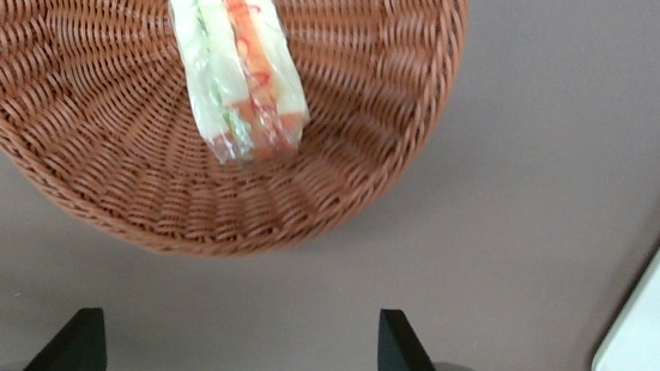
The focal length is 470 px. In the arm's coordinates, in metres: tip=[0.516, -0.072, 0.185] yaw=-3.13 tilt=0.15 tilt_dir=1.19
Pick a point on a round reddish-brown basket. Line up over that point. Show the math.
Round reddish-brown basket: at (38, 114)
Spot straight below the gripper: (275, 167)
Gap right in the image ≈ -0.153 m
Gap up in the image ≈ 0.044 m
Image right, in the arm's axes = (cos(yaw), sin(yaw)) = (cos(-3.13), sin(-3.13)) = (-1.000, -0.012)
Image up, in the arm's axes = (-sin(yaw), cos(yaw)) = (0.012, -1.000)
Move = gap right * image right + gap up * image up = -0.153 * (-1.000, -0.012) + 0.044 * (0.012, -1.000) = (0.154, -0.042) m
Target = tip + move = (0.516, -0.072) + (0.154, -0.042) = (0.670, -0.114) m
Length of the move = sqrt(0.154^2 + (-0.042)^2) = 0.160 m
Lined up before moving (within 0.02 m)? 0.160 >= 0.02, so no
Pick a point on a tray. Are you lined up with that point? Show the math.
Tray: at (630, 354)
Spot straight below the gripper: (275, 167)
Gap right in the image ≈ 0.285 m
Gap up in the image ≈ -0.163 m
Image right, in the arm's axes = (cos(yaw), sin(yaw)) = (cos(-3.13), sin(-3.13)) = (-1.000, -0.012)
Image up, in the arm's axes = (-sin(yaw), cos(yaw)) = (0.012, -1.000)
Move = gap right * image right + gap up * image up = 0.285 * (-1.000, -0.012) + (-0.163) * (0.012, -1.000) = (-0.287, 0.160) m
Target = tip + move = (0.516, -0.072) + (-0.287, 0.160) = (0.229, 0.088) m
Length of the move = sqrt((-0.287)^2 + 0.160^2) = 0.329 m
Lined up (within 0.02 m)? 0.329 >= 0.02, so no
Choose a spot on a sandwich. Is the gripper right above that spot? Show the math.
Sandwich: at (235, 54)
Spot straight below the gripper: (275, 167)
Gap right in the image ≈ -0.011 m
Gap up in the image ≈ 0.085 m
Image right, in the arm's axes = (cos(yaw), sin(yaw)) = (cos(-3.13), sin(-3.13)) = (-1.000, -0.012)
Image up, in the arm's axes = (-sin(yaw), cos(yaw)) = (0.012, -1.000)
Move = gap right * image right + gap up * image up = -0.011 * (-1.000, -0.012) + 0.085 * (0.012, -1.000) = (0.012, -0.085) m
Target = tip + move = (0.516, -0.072) + (0.012, -0.085) = (0.528, -0.157) m
Length of the move = sqrt(0.012^2 + (-0.085)^2) = 0.086 m
Lined up (within 0.02 m)? 0.086 >= 0.02, so no
